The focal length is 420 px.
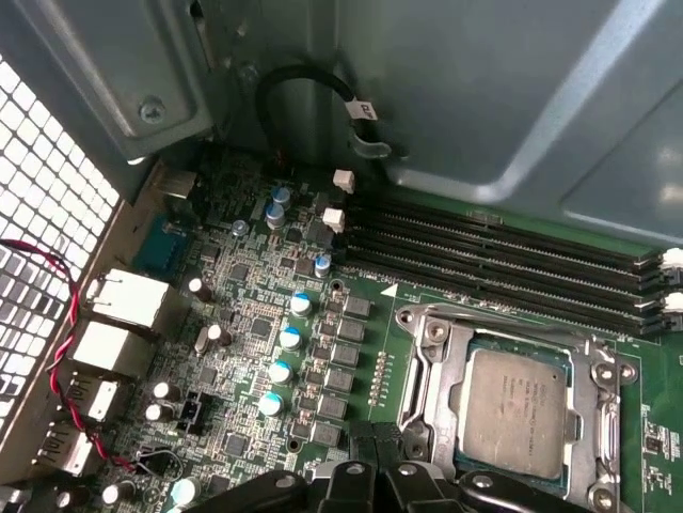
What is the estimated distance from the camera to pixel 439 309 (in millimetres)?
181

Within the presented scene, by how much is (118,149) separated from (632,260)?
0.715 feet

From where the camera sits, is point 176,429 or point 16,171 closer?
point 16,171

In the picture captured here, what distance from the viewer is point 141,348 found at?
0.517 ft

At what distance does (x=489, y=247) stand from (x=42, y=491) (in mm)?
196

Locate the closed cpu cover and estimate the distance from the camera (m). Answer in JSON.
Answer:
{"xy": [603, 429], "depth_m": 0.161}

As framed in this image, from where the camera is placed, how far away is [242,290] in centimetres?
18.3

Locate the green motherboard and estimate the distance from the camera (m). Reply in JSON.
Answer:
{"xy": [257, 322], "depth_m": 0.178}

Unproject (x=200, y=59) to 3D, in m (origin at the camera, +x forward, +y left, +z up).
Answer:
(0.134, 0.045, 0.065)

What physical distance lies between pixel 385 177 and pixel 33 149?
140 mm

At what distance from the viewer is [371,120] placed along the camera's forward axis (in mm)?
175

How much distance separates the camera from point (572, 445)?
0.517ft

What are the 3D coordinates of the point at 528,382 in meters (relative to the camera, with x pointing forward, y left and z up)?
(0.165, -0.074, -0.047)

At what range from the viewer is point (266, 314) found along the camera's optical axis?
7.07 inches

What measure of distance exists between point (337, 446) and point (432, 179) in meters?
0.12

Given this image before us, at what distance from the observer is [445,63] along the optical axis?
0.14 metres

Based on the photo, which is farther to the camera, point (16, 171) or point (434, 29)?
point (434, 29)

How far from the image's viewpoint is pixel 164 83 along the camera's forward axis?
5.15 inches
